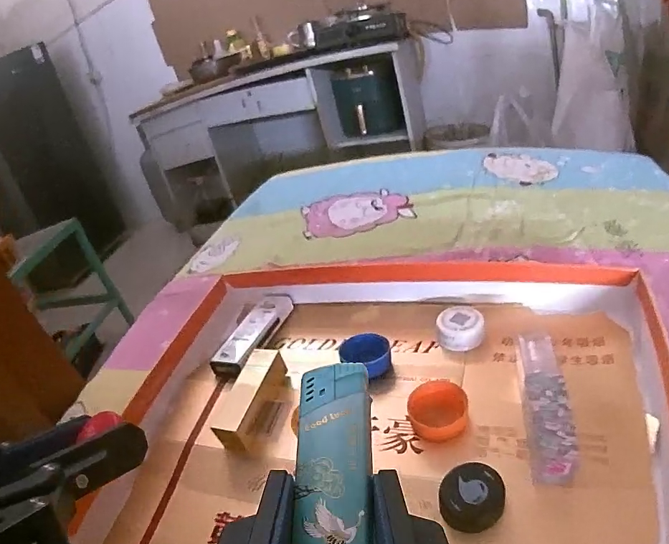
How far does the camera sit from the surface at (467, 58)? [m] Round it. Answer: ~1.74 m.
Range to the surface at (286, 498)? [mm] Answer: ~98 mm.
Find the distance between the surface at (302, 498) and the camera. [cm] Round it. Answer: ~11 cm.
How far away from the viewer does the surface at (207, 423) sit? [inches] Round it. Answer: ~10 in.
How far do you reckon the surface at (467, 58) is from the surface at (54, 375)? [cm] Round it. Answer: ~194 cm.
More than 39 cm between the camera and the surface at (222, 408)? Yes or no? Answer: No.
